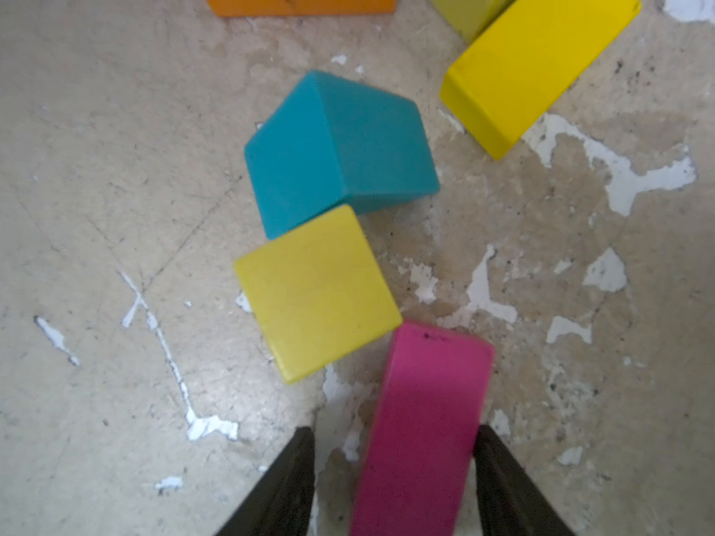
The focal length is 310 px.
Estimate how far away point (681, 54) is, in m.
0.108
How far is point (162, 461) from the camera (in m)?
0.096
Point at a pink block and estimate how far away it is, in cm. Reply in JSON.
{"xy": [438, 371], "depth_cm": 8.6}
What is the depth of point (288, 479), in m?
0.072
